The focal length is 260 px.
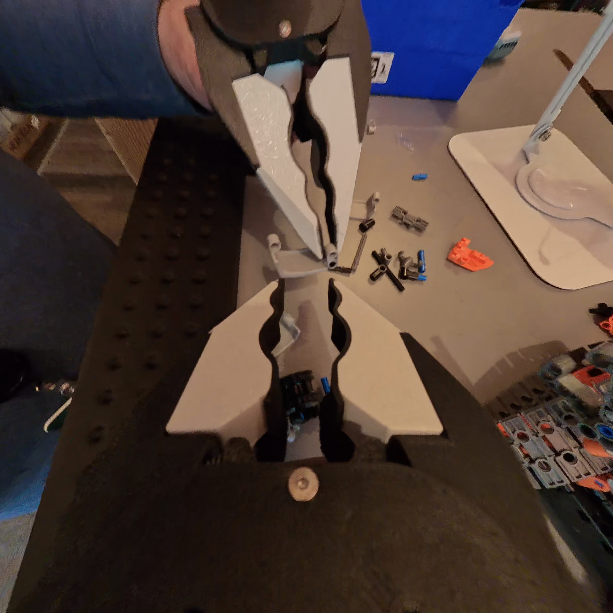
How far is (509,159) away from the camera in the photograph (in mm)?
312

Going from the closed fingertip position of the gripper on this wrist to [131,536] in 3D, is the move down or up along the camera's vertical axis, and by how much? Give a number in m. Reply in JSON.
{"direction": "down", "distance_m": 0.053}

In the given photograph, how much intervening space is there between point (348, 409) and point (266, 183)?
0.428ft

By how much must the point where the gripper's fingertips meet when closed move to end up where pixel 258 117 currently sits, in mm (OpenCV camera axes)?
(-26, -85, -16)

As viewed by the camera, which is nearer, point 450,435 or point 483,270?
point 450,435

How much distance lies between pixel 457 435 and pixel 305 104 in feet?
0.56

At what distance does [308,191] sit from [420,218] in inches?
4.57

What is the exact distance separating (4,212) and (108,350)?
0.343ft

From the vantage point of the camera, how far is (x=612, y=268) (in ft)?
0.83

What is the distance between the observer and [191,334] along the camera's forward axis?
0.18 meters

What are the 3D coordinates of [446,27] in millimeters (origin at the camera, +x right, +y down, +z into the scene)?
(155, -309, 285)

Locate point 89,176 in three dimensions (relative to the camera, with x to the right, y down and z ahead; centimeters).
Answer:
(-143.1, -85.6, 169.6)

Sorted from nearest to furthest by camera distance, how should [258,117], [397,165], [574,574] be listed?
1. [258,117]
2. [574,574]
3. [397,165]

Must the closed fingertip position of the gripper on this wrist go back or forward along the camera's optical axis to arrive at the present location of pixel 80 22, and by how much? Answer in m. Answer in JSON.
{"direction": "forward", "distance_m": 0.036}

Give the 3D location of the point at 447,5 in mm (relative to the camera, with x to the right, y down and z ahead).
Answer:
(147, -314, 269)

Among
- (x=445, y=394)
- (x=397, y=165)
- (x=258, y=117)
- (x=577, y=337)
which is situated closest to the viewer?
(x=445, y=394)

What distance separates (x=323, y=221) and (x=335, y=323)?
16.4cm

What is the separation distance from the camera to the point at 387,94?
354 mm

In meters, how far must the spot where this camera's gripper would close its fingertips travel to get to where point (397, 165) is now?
0.24

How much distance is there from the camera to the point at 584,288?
24.5 centimetres

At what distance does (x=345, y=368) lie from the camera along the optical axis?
7.9 cm

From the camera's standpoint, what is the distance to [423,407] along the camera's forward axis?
0.07 m

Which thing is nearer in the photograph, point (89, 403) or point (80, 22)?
point (89, 403)

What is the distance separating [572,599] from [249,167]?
0.33 metres

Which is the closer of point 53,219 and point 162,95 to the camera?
point 53,219

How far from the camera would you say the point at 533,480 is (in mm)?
145

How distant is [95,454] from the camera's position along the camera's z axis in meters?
0.15
